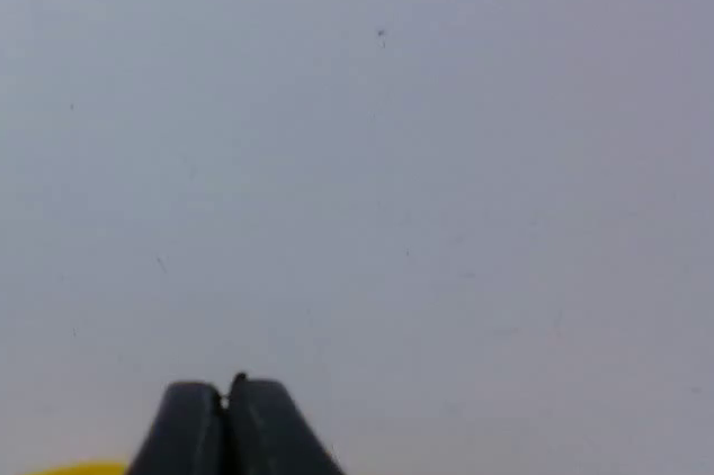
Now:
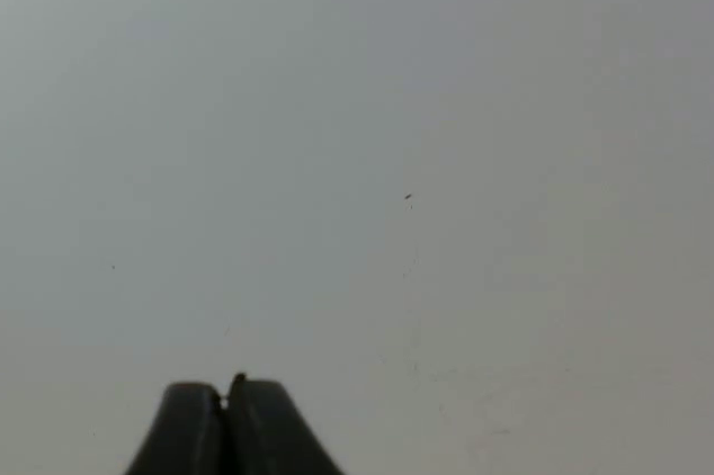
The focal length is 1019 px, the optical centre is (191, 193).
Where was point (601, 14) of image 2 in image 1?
out of view
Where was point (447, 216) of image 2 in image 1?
[422, 59]
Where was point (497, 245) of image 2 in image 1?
[473, 90]
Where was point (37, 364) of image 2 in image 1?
out of view
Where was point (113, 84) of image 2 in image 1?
out of view
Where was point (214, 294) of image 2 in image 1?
[178, 138]
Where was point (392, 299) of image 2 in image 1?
[362, 145]
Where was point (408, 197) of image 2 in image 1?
[381, 39]
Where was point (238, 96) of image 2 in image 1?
out of view
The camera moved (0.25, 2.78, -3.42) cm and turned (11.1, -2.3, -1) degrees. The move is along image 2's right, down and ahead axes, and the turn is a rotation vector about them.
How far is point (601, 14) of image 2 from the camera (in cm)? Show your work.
Same point in image 1: out of view, so can't triangulate
Estimated depth ≈ 61.6 cm
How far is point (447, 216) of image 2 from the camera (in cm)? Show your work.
Same point in image 1: (422, 59)
Lens distortion: small
Corrected for the turn = (422, 59) rotated by (-11.1, 2.3, 1) degrees = (465, 261)
Shift in y = 261 − 216 = 45 px
Pixels from centre = 261 − 193 = 68 px
Depth = (focal length × move down − pixels from centre × move ahead) / shift = (1019 × 2.78 − 68 × (-3.42)) / 45 = (2832.82 − (-232.56)) / 45 = 3065.38 / 45 = 68.1 cm
